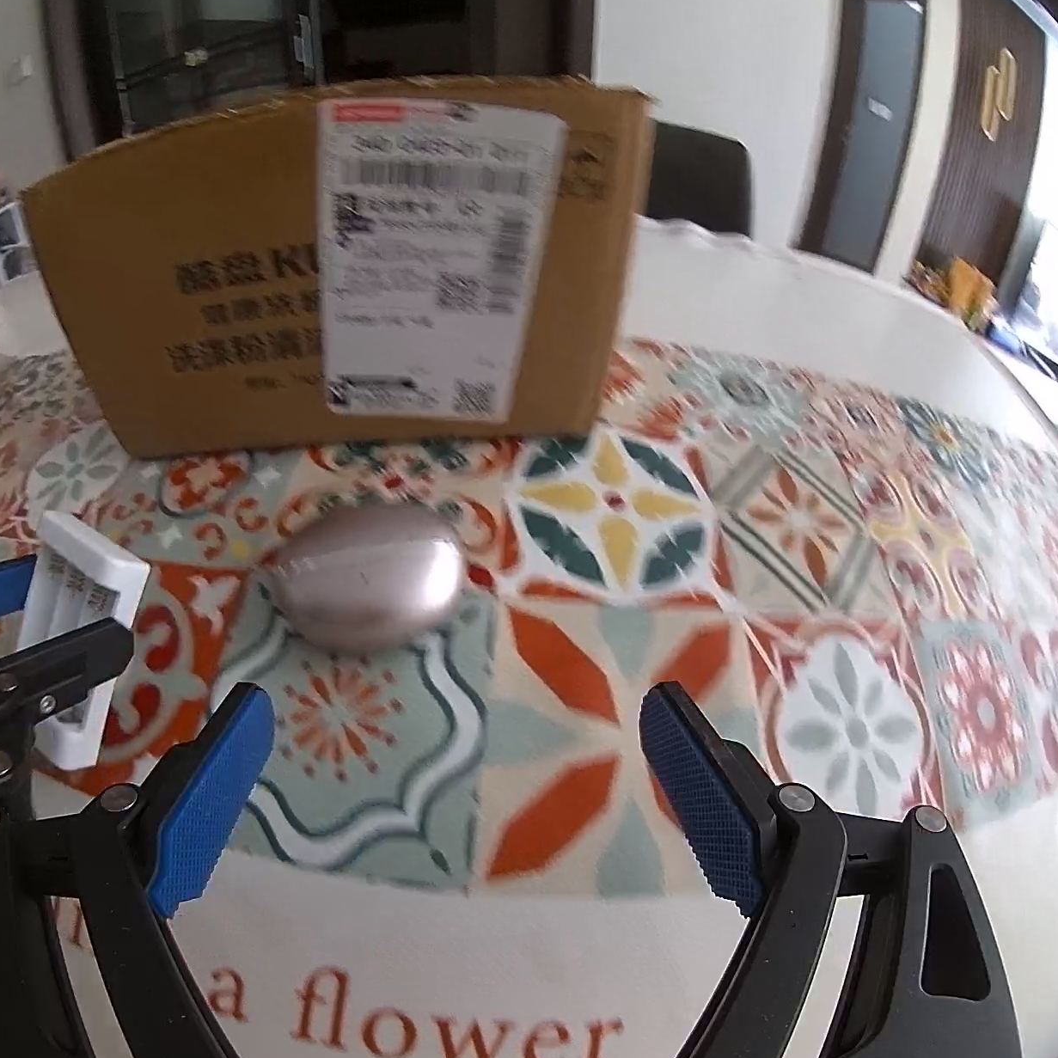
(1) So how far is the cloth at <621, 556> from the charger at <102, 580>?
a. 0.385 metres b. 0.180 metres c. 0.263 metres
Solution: b
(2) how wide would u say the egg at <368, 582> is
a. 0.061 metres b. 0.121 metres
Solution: a
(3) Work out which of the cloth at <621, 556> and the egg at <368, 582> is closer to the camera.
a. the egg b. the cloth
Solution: a
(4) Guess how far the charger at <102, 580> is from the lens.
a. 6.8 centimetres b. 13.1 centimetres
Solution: b
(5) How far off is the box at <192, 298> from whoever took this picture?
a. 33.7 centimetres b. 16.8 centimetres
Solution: b
